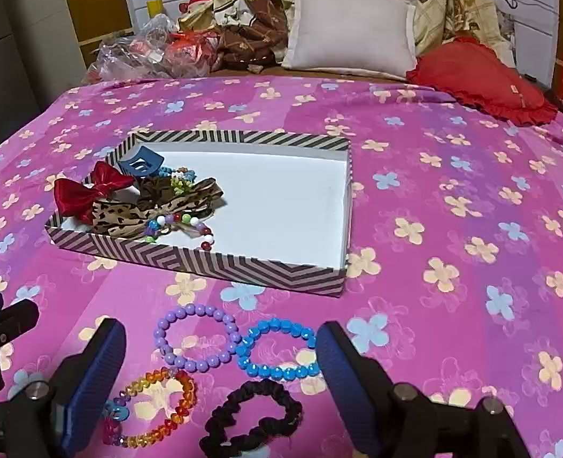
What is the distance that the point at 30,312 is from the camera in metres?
0.15

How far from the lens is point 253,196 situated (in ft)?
1.27

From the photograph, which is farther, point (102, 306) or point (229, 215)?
point (229, 215)

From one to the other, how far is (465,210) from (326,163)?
19.5 cm

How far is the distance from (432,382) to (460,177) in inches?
12.08

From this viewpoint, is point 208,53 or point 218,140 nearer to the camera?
point 218,140

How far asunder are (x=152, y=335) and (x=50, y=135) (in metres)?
0.64

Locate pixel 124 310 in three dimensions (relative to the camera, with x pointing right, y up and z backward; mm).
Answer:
(-143, -75, -270)

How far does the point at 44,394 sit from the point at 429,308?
0.941 feet

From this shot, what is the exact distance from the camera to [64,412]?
0.06m

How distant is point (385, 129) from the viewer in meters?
0.52

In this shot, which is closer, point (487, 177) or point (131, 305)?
point (131, 305)

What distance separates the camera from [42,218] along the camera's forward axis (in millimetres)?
377

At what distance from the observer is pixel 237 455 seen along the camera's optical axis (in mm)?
181

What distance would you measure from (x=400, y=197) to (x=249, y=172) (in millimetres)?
196

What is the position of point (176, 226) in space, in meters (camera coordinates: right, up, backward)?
(-0.117, 0.004, -0.351)

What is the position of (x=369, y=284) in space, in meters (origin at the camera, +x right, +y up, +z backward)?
(0.082, -0.049, -0.291)

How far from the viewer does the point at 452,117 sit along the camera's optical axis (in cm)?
57.7

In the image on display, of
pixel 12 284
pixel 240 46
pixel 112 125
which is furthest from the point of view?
pixel 240 46

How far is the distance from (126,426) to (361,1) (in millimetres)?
1176

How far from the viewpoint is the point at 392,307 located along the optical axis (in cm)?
27.1

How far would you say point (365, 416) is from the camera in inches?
3.00

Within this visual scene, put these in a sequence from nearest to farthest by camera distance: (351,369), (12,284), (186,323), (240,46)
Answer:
1. (351,369)
2. (186,323)
3. (12,284)
4. (240,46)
